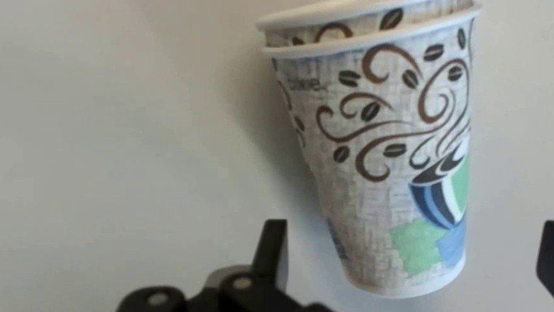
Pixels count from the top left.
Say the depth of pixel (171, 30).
Approximately 239mm.
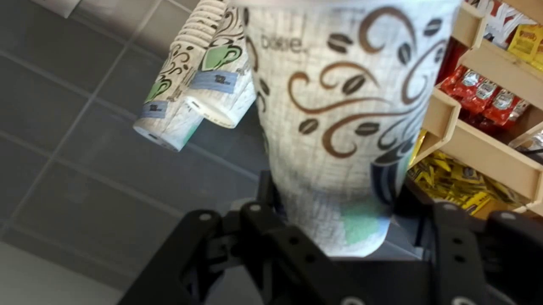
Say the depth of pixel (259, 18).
Approximately 84mm.
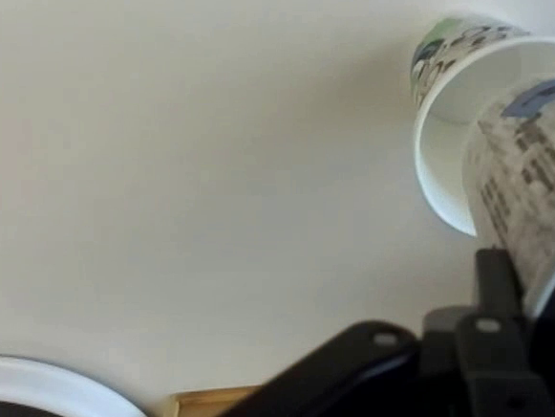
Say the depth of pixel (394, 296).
Approximately 438mm.
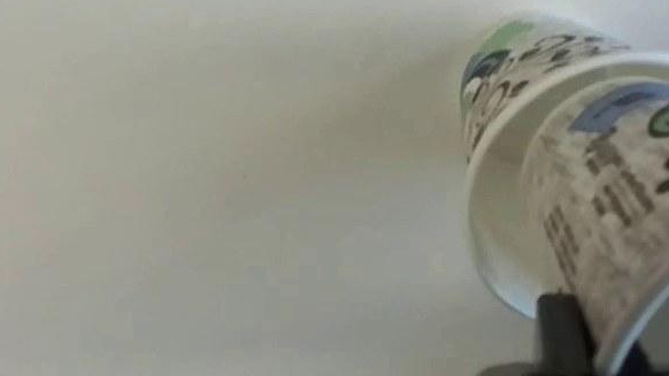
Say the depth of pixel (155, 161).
Approximately 347mm.
